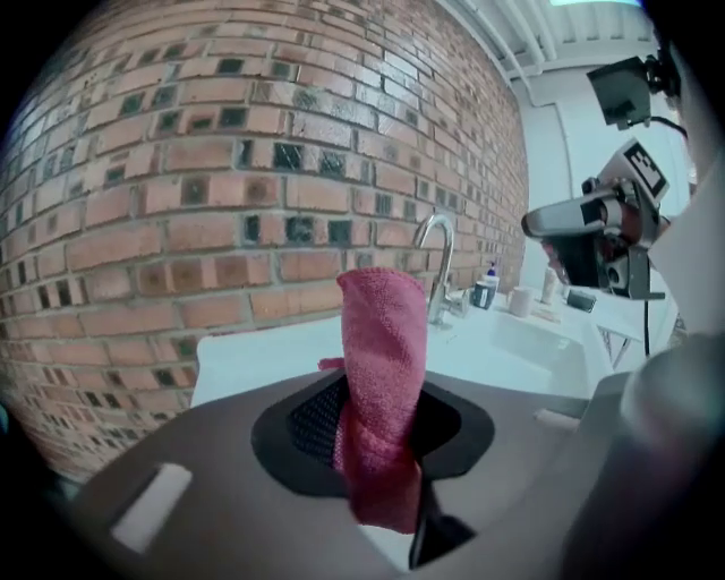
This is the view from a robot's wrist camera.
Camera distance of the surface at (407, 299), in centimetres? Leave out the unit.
7.7
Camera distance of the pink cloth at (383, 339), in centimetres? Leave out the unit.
7.1
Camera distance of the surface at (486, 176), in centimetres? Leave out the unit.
54.5
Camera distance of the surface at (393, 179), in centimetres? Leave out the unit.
33.7
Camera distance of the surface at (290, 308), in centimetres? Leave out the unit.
29.7
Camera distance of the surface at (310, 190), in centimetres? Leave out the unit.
26.2
